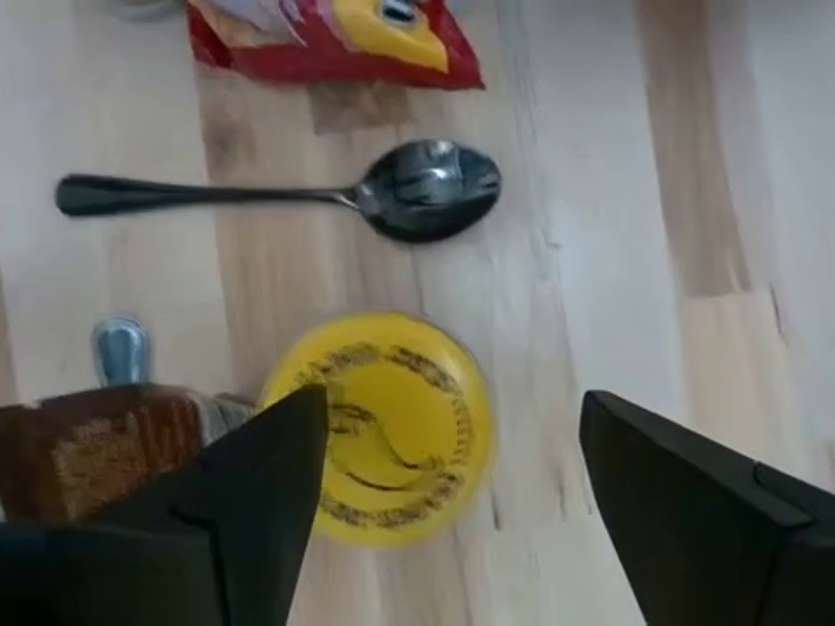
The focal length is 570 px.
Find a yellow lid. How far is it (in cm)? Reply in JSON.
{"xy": [376, 426], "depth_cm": 11.4}
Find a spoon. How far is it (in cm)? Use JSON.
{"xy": [435, 192], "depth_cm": 20.2}
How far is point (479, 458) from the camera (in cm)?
11.7
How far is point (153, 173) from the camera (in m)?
0.224
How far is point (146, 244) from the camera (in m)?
0.224
